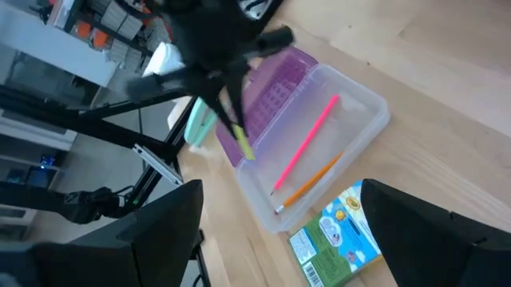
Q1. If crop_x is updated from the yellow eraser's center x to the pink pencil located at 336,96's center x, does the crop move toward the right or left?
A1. right

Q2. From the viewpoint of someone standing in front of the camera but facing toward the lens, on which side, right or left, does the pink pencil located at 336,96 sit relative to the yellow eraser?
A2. left

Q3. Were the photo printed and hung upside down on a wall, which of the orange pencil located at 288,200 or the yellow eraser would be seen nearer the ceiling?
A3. the orange pencil

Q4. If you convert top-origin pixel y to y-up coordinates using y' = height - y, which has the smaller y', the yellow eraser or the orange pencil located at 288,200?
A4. the orange pencil

